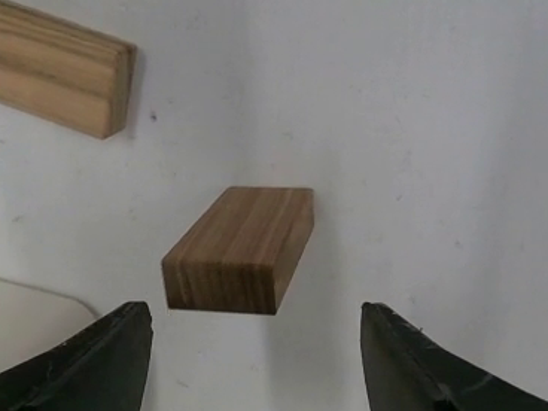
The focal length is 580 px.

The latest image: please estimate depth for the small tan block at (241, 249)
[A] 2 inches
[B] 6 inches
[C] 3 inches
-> B
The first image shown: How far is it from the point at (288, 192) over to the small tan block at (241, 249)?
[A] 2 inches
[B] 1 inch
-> A
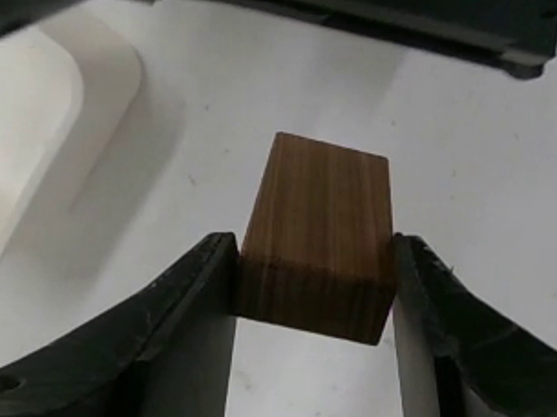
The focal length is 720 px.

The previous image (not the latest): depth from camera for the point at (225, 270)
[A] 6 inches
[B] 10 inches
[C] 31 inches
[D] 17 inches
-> A
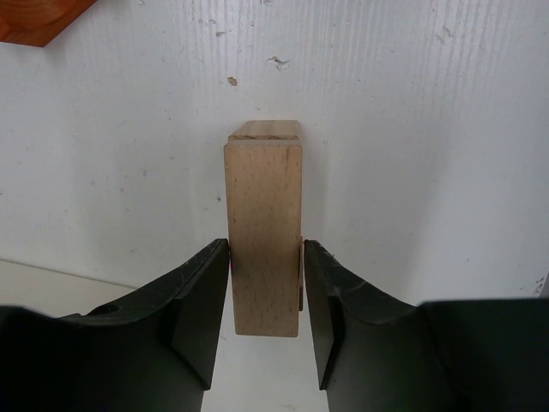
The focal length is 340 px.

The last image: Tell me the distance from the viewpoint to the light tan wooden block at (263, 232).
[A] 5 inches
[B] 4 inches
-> A
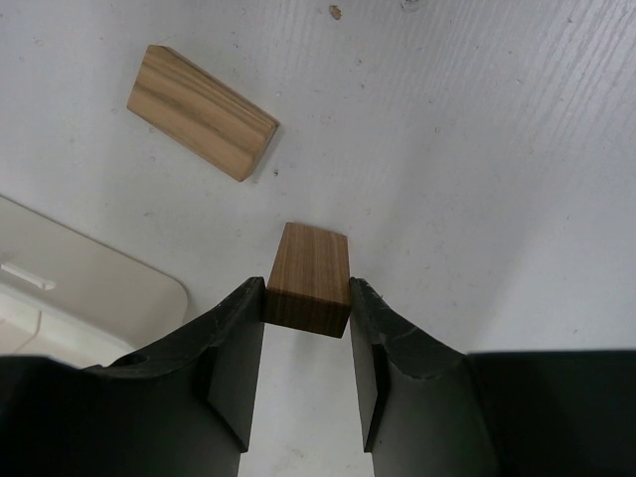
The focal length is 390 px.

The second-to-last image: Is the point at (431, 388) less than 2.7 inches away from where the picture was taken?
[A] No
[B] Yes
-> B
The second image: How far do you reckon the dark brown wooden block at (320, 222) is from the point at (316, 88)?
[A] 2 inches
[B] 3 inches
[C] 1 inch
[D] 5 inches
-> D
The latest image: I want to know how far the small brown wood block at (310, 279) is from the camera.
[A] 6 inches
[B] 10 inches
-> A
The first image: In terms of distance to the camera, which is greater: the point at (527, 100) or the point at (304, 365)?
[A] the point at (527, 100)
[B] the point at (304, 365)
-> B
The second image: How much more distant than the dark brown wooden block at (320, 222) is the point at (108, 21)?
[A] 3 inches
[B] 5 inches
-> B
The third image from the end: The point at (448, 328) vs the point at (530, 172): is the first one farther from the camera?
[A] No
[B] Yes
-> A
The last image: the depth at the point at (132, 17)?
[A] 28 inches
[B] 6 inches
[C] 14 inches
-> B
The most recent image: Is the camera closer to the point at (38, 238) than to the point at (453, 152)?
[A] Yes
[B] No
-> B
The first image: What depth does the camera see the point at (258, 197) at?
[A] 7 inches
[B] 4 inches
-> A
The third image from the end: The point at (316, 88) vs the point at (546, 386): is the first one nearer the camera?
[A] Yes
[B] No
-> B
